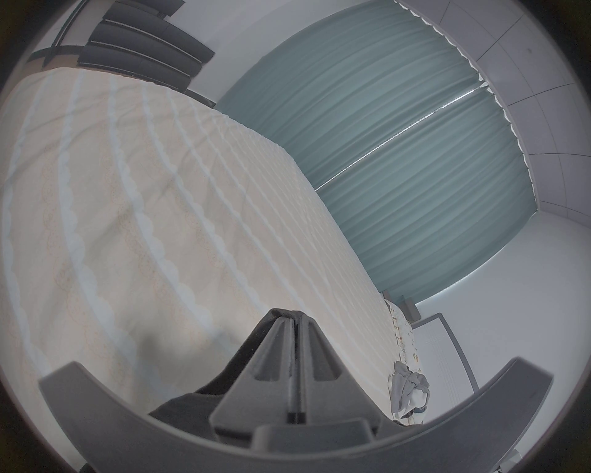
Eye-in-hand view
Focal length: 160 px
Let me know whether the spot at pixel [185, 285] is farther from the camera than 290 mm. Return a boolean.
False
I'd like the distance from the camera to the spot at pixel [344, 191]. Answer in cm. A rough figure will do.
Roughly 143 cm.
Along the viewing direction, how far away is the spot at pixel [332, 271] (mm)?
Roughly 529 mm.
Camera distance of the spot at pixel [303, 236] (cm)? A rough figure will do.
Roughly 47 cm.
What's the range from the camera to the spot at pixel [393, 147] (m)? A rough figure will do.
Roughly 1.18 m.
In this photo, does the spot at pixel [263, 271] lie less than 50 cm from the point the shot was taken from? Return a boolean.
True
